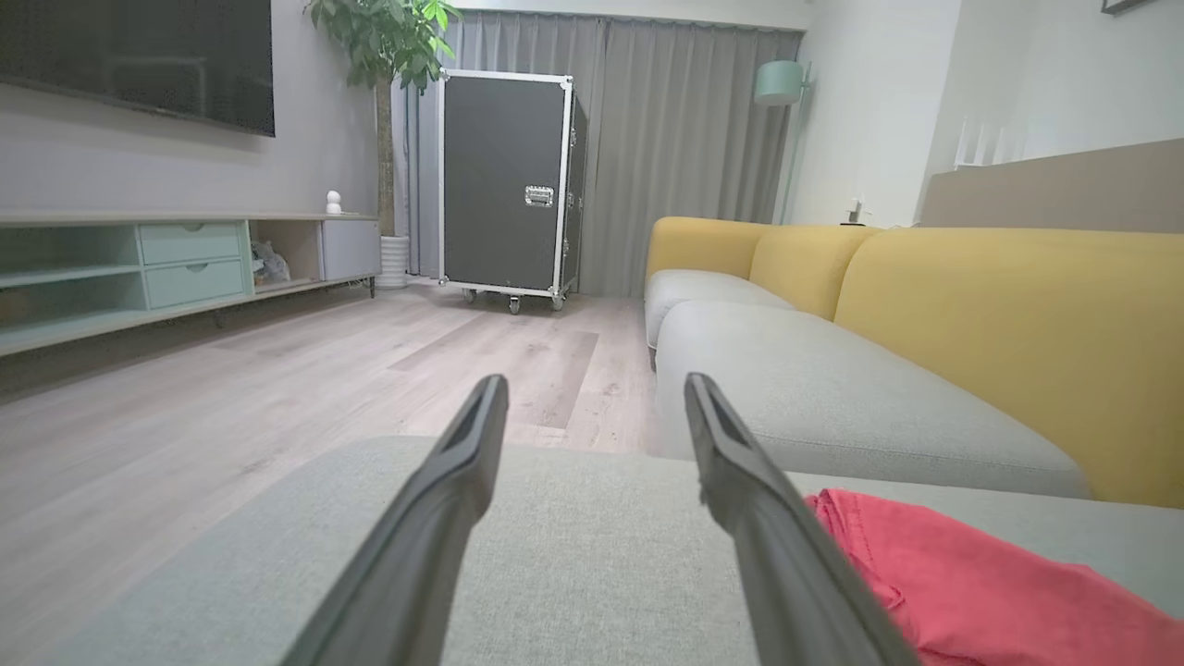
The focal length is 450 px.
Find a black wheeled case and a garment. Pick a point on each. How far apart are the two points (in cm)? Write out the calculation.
Black wheeled case: at (503, 179), depth ~ 249.1 cm
Garment: at (972, 583), depth ~ 23.3 cm
Offset across the image ~ 127.9 cm
Depth offset = 249.1 - 23.3 = 225.8 cm
Straight-line distance = sqrt(offset across the image**2 + depth offset**2) = sqrt(127.9**2 + 225.8**2) = 259.5 cm
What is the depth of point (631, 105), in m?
3.369
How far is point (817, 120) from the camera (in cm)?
278.0
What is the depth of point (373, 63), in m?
2.731
